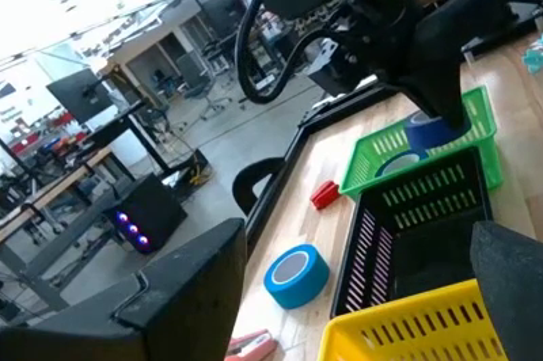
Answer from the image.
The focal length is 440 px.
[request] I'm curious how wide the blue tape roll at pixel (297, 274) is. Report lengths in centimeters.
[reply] 5.6 centimeters
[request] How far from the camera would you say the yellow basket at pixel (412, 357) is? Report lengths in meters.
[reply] 0.271 meters
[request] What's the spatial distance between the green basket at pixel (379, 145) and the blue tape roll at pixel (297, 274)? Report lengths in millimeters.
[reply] 178 millimeters
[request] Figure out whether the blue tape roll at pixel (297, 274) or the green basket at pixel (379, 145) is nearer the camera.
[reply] the blue tape roll
